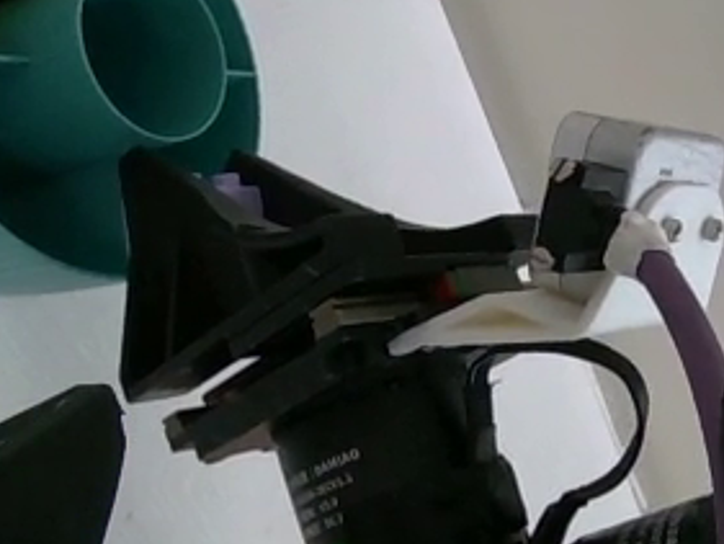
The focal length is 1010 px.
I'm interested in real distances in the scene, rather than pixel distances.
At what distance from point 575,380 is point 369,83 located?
1.052ft

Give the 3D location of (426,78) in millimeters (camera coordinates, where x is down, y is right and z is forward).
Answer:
(-131, 45, 687)

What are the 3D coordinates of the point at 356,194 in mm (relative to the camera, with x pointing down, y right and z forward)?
(-46, -2, 611)

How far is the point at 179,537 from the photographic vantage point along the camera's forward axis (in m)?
0.472

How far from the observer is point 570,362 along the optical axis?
2.666 feet

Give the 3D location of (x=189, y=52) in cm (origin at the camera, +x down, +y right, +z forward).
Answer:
(-7.7, -6.0, 36.6)

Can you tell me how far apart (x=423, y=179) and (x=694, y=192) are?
460mm

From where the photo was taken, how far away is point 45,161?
35.6cm

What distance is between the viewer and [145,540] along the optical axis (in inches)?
18.02

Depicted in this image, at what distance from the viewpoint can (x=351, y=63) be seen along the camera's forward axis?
62.2 centimetres

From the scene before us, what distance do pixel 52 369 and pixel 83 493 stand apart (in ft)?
1.000

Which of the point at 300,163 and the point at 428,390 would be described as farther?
the point at 300,163

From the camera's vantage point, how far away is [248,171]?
1.112 ft

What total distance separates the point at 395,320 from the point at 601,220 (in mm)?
56

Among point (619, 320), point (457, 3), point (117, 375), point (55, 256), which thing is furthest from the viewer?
point (457, 3)

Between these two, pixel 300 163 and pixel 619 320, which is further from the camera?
pixel 300 163

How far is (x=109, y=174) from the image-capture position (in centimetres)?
35.4

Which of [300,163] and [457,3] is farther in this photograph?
[457,3]

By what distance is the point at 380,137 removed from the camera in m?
0.635

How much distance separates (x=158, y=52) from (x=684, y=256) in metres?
0.225

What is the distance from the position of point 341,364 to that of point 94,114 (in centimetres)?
14.3

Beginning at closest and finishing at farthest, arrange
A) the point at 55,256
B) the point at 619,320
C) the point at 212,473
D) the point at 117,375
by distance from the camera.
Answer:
the point at 619,320 → the point at 55,256 → the point at 117,375 → the point at 212,473

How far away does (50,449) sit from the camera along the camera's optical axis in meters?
0.130
